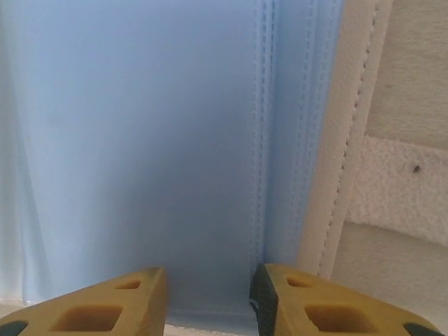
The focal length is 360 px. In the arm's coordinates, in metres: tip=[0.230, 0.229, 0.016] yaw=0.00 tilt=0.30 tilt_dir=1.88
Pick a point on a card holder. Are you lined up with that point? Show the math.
Card holder: pixel (151, 117)
Spot straight below the gripper: (217, 273)
Gap right in the image ~ -0.016 m
Gap up in the image ~ 0.043 m
Image right, in the arm's axes = (cos(yaw), sin(yaw)) = (cos(0.00), sin(0.00)) = (1.000, 0.000)
Image up, in the arm's axes = (-sin(yaw), cos(yaw)) = (0.000, 1.000)
Move = gap right * image right + gap up * image up = -0.016 * (1.000, 0.000) + 0.043 * (0.000, 1.000) = (-0.016, 0.043) m
New position = tip + move = (0.230, 0.229) + (-0.016, 0.043) = (0.214, 0.272) m
Length of the move = sqrt((-0.016)**2 + 0.043**2) = 0.046 m
Lined up (within 0.02 m)? 0.046 >= 0.02, so no
